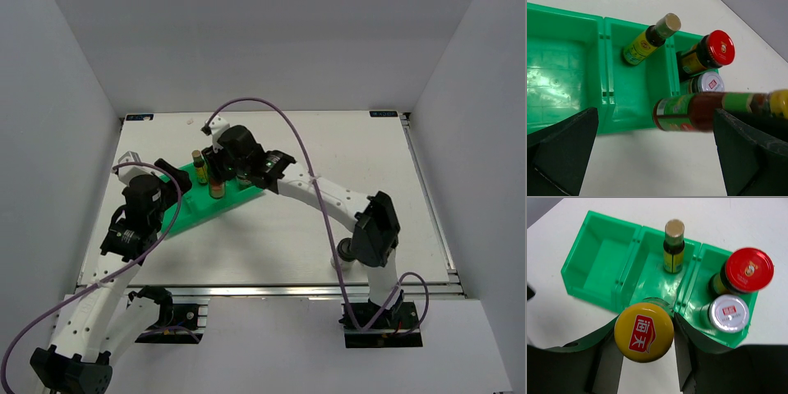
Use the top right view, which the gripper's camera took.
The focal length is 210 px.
Check whether the distance from the camera to the held bottle near (708, 110) is below 0.1 meters. True or false? Answer: False.
Would the bin near (555, 65) be farther from the viewpoint than the spot at pixel (528, 20)? True or false? Answer: True.
How much extra distance from the camera does the spot at pixel (747, 9) have compared with the spot at pixel (561, 77)? Answer: 0.270 meters.
